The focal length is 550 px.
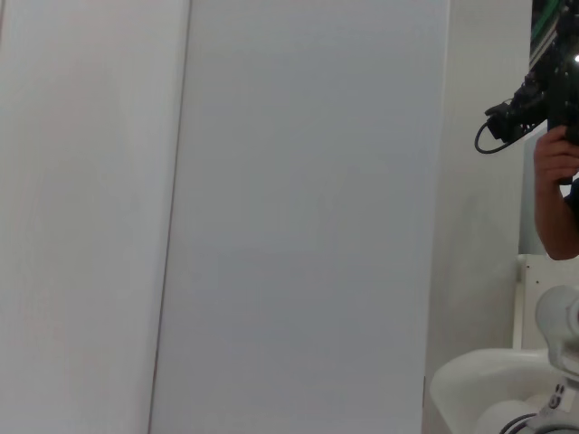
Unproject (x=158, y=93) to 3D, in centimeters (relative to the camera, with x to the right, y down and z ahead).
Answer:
(-16.2, -16.4, 71.9)

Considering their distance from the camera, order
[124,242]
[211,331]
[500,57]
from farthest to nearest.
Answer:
[500,57]
[211,331]
[124,242]

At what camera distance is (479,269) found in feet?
5.074

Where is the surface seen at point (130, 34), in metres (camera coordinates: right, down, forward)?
(-0.175, -0.212, 0.636)

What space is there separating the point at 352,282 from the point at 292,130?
0.221 metres

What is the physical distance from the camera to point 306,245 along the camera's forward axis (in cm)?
74.6

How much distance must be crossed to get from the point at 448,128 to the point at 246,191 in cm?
95.1

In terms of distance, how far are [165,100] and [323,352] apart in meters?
0.399

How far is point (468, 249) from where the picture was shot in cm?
154.3

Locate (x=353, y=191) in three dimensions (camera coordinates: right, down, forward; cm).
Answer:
(9.4, -3.8, 74.0)

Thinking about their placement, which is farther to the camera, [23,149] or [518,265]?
[518,265]

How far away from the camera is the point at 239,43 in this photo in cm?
75.0

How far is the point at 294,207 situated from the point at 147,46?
0.903ft

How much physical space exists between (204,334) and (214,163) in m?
0.238

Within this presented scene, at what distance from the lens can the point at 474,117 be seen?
5.037 feet

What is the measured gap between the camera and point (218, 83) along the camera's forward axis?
754 millimetres

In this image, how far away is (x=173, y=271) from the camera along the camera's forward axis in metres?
0.766

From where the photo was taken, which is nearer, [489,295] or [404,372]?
[404,372]

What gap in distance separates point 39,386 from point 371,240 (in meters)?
0.427

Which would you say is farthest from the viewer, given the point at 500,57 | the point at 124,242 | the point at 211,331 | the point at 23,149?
the point at 500,57

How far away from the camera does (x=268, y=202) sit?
2.465 ft

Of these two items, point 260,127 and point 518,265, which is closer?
point 260,127

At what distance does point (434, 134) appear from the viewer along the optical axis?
734mm
